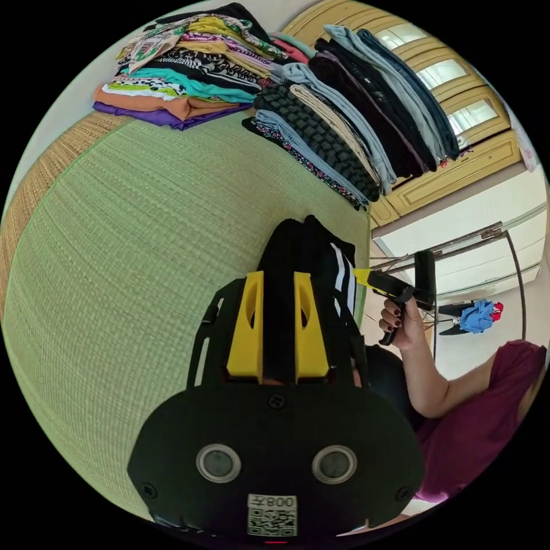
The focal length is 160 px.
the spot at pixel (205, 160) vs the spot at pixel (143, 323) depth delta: 11.1 cm
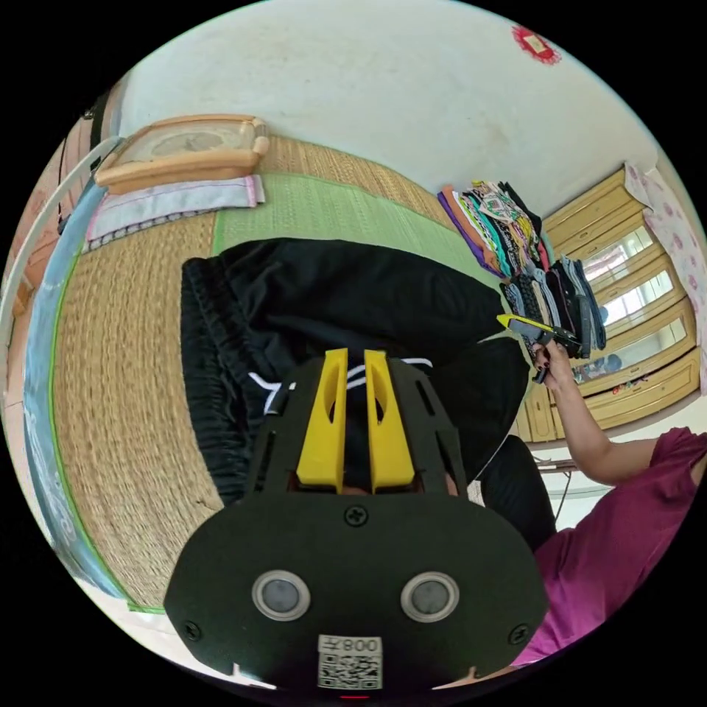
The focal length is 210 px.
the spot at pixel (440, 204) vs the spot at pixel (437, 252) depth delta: 27.2 cm
